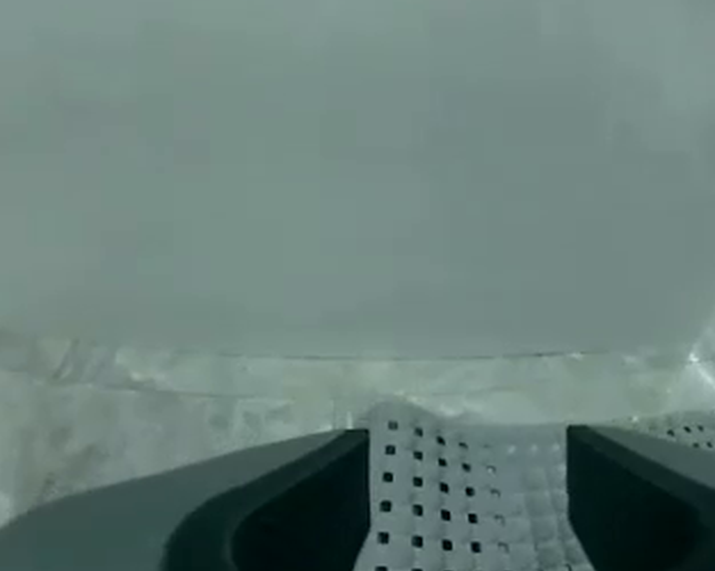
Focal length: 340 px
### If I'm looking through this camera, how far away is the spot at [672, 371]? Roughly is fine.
Maybe 0.41m.

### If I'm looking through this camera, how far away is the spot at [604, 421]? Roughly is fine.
Maybe 0.36m.

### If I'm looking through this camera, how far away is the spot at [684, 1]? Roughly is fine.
Maybe 0.18m.

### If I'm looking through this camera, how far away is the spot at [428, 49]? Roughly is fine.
Maybe 0.27m.

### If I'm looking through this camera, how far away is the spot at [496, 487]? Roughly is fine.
Maybe 0.31m.

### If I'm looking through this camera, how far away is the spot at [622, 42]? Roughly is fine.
Maybe 0.23m.

